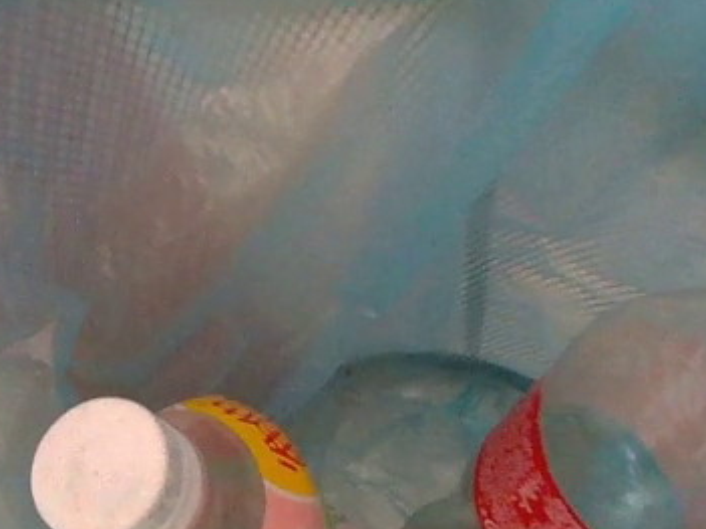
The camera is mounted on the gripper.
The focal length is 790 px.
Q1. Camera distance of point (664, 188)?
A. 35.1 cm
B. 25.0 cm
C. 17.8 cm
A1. C

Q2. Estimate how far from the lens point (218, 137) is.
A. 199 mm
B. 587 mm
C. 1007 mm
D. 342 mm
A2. A

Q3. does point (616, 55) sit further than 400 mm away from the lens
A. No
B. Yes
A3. A

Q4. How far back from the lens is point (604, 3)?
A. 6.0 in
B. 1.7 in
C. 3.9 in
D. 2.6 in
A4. A

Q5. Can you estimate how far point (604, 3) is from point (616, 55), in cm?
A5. 1.1 cm.

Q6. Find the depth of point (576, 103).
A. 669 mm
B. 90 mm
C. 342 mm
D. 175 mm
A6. D

